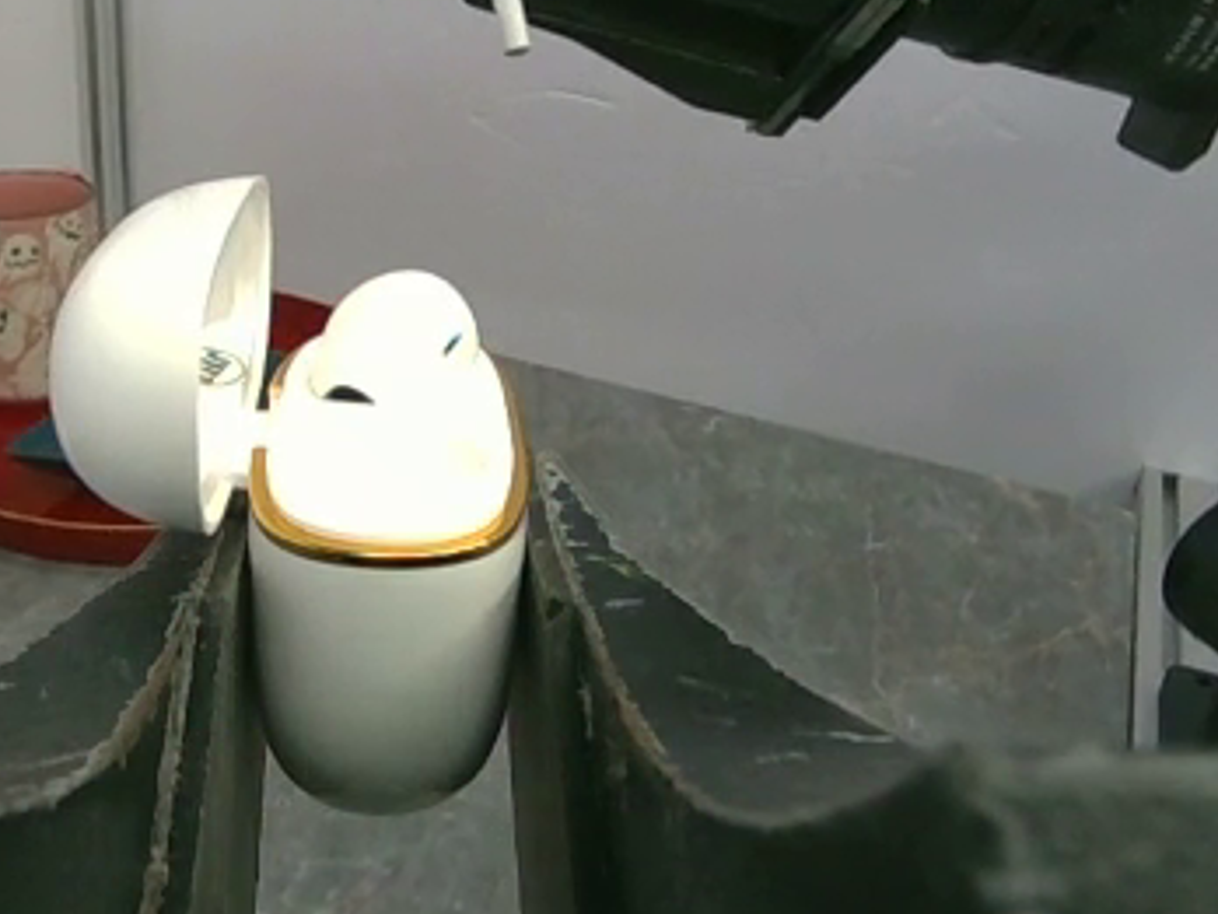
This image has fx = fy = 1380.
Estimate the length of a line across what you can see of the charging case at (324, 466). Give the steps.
True size: about 5.6 cm
Edges: (144, 209), (500, 716)
Apparent size = sqrt((500 - 144)^2 + (716 - 209)^2) = 620 px
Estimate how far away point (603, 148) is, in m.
0.86
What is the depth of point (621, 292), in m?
0.89
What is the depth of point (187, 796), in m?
0.08
